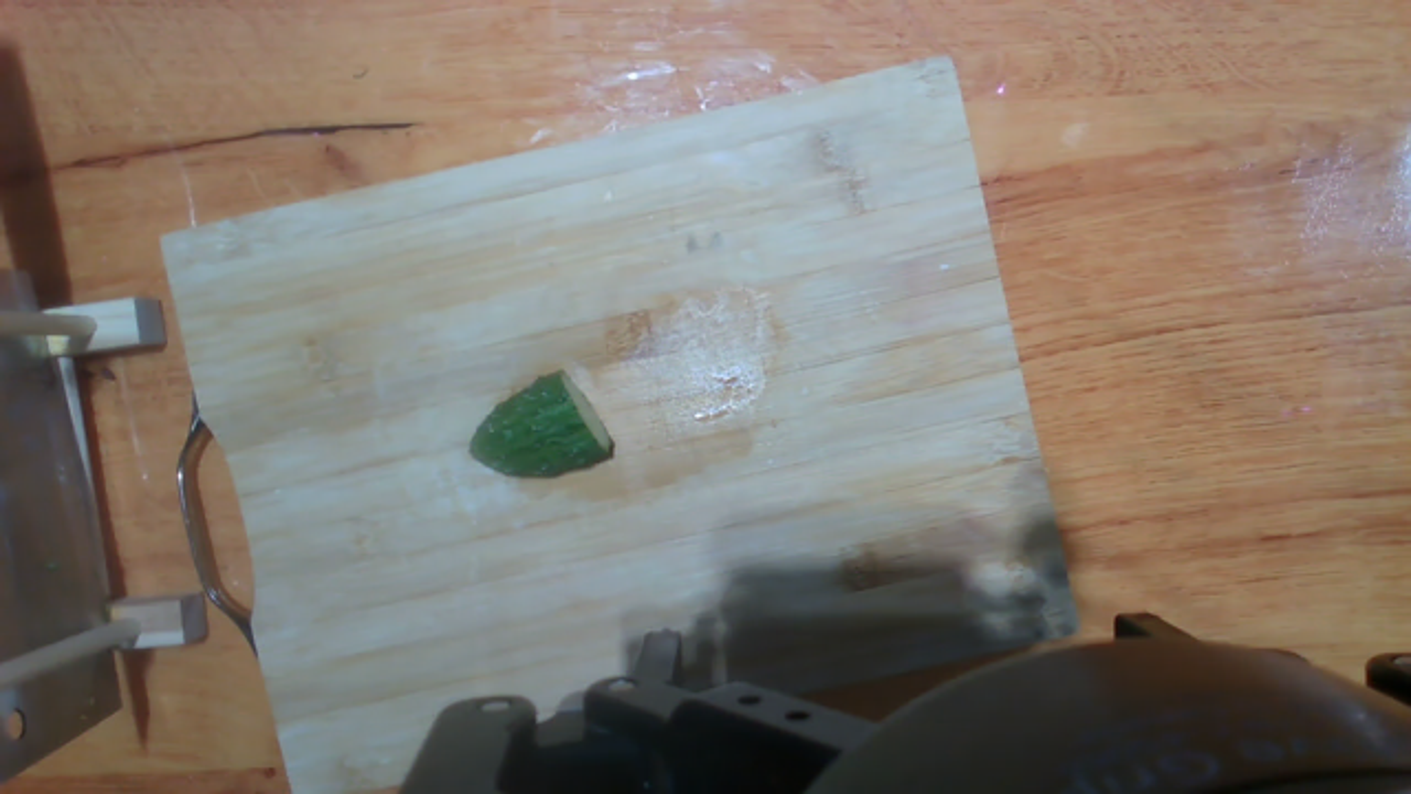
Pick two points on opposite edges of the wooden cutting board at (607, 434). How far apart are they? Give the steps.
True span: about 32.2 cm
Edges: (246, 517), (1013, 343)
Span in pixels = sqrt((1013 - 246)^2 + (517 - 343)^2) = 786 px
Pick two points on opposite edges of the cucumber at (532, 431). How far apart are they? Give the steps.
True span: about 3.5 cm
Edges: (511, 398), (559, 474)
Span in pixels = sqrt((559 - 511)^2 + (474 - 398)^2) = 90 px
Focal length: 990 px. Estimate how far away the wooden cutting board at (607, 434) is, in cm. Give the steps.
Distance = focal length * true span / span in pixels = 990 * 32.2 / 786 = 40.6 cm
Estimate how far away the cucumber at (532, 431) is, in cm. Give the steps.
Distance = focal length * true span / span in pixels = 990 * 3.5 / 90 = 38.5 cm
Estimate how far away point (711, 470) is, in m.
0.41
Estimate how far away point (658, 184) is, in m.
0.41
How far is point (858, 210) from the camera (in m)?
0.41
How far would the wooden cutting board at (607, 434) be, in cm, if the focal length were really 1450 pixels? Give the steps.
Distance = focal length * true span / span in pixels = 1450 * 32.2 / 786 = 59.4 cm
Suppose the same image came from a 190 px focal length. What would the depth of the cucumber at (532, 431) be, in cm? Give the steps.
Distance = focal length * true span / span in pixels = 190 * 3.5 / 90 = 7.4 cm
